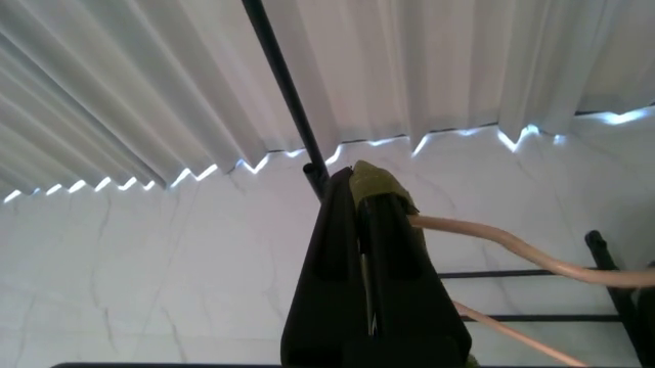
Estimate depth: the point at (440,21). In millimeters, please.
1079
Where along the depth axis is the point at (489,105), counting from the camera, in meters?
1.349
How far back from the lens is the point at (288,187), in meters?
1.557
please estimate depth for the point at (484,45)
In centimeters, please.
113.0
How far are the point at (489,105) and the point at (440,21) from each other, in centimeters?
45.0
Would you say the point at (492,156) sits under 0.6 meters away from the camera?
No
